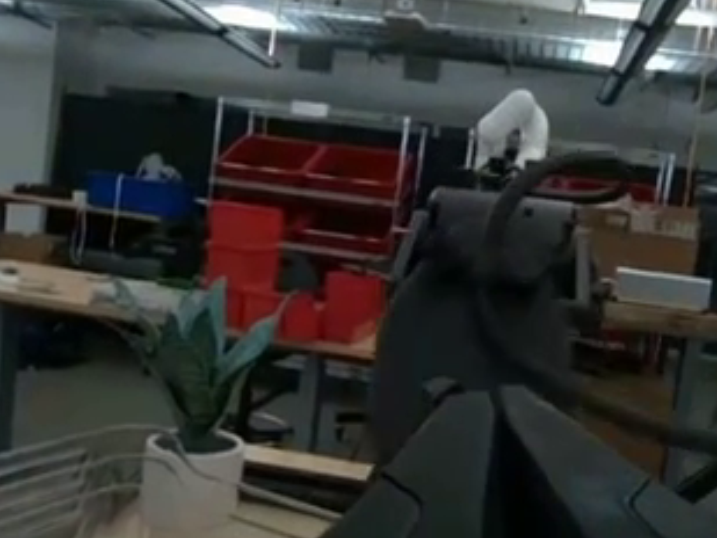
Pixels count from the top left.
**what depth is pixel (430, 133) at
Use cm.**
524.7 cm

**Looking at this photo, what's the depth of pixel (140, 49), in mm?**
5656 mm

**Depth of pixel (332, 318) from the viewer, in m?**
2.657 m

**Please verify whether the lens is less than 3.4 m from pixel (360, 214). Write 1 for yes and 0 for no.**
0

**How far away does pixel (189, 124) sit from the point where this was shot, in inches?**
215.0 in

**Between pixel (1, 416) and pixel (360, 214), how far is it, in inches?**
90.1 in

